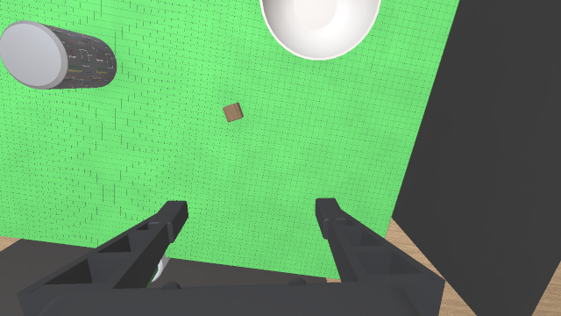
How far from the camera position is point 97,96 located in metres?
0.421

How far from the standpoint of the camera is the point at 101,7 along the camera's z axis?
38.7cm

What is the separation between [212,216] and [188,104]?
0.201 m

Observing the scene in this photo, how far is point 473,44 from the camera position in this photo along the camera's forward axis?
635 mm

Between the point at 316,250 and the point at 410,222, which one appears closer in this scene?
the point at 316,250

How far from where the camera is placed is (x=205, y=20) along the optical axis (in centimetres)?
39.6

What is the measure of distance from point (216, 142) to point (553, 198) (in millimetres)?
537

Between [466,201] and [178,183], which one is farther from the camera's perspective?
[466,201]

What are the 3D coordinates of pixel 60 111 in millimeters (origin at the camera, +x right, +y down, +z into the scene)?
(-350, -75, 426)

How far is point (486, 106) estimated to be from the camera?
56.8cm

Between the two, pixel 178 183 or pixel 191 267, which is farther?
pixel 191 267

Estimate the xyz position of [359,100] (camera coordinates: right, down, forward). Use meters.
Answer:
(0.129, -0.093, 0.434)

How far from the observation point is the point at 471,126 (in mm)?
603

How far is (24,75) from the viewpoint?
30.7 cm

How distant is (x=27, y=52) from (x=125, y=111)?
14.1 centimetres

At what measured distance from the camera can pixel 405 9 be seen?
399mm

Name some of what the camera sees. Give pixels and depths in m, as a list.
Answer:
- can (55, 57): 0.303 m
- bowl (319, 25): 0.398 m
- block (233, 111): 0.410 m

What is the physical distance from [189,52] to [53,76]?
17.2 centimetres
